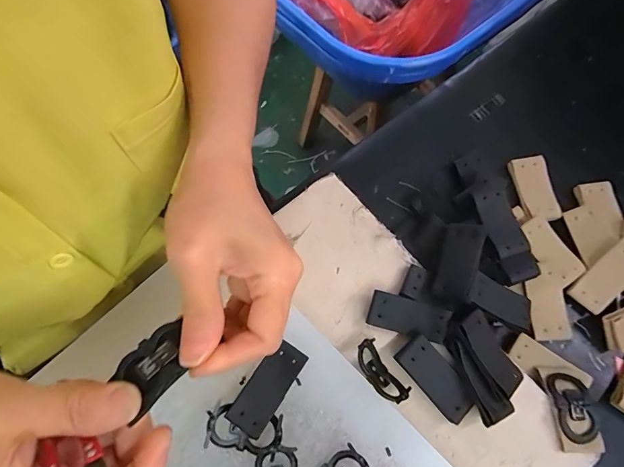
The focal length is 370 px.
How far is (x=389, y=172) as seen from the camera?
1.319 ft

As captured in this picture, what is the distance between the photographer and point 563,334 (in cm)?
29.9

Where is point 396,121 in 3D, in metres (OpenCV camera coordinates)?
(0.094, -0.124, 0.420)

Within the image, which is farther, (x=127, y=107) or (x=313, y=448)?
(x=313, y=448)

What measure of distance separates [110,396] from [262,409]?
0.10 m

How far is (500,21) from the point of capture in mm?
464

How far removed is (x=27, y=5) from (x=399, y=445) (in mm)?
309

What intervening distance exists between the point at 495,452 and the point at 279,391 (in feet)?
0.53

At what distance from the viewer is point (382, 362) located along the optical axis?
0.28 metres

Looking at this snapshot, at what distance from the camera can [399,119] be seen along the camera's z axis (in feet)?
1.37

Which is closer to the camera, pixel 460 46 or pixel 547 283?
pixel 547 283

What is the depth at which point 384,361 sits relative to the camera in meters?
0.28

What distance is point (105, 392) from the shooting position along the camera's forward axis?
0.567 ft

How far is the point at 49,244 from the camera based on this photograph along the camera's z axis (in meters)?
0.21

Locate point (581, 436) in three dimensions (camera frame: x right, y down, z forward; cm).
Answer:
(19.0, 14.3, 25.6)

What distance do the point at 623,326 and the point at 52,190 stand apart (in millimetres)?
409

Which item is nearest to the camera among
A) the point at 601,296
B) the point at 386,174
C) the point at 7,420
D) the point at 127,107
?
the point at 7,420

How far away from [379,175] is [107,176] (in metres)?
0.27

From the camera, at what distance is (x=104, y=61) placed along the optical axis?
19.3 centimetres

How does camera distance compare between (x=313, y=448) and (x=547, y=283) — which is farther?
(x=547, y=283)

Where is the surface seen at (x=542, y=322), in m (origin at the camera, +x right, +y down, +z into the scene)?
(0.189, 0.073, 0.301)

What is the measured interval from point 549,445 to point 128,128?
1.144 feet

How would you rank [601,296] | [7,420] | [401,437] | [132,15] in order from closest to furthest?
[7,420]
[132,15]
[401,437]
[601,296]
